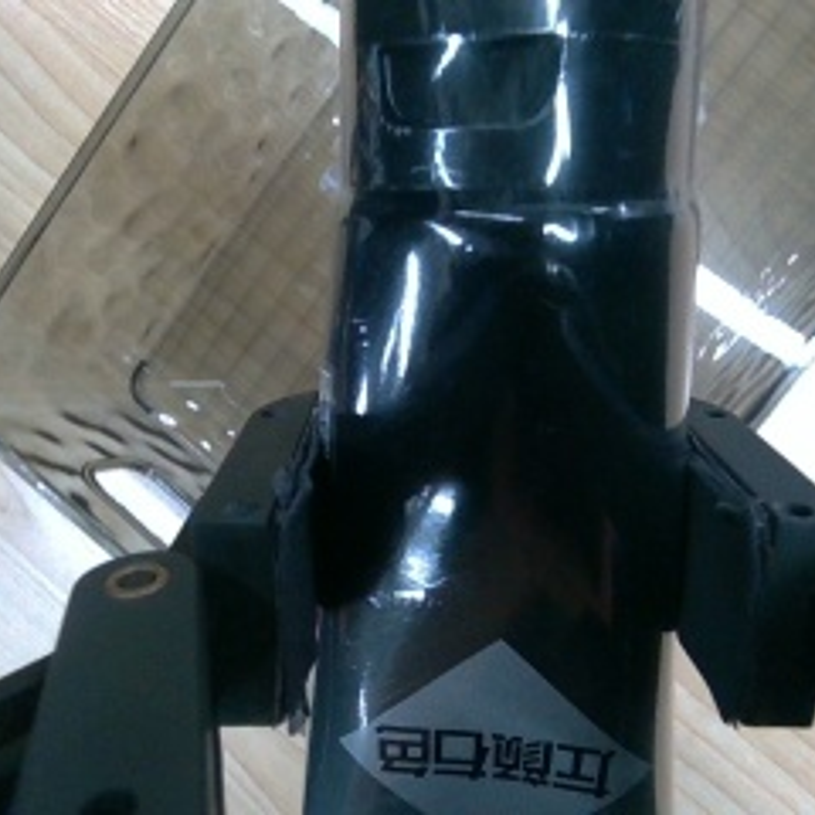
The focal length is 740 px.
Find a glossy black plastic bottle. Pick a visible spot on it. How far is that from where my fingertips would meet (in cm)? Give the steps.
Where the fingertips would meet: at (481, 449), depth ≈ 11.2 cm
Glossy black plastic bottle: at (500, 466), depth ≈ 7.5 cm
Forward = object depth - fingertip depth = 7.5 - 11.2 = -3.7 cm
Right of the fingertips ≈ -0.1 cm
Down from the fingertips ≈ 0.0 cm
Total distance = √(forward² + right² + down²) = √((-3.7)² + (-0.1)² + 0.0²) = 3.7 cm
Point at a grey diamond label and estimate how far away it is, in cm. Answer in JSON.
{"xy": [487, 745], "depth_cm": 7.8}
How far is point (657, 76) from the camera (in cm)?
7.1
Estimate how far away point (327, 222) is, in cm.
23.7
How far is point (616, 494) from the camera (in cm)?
7.6
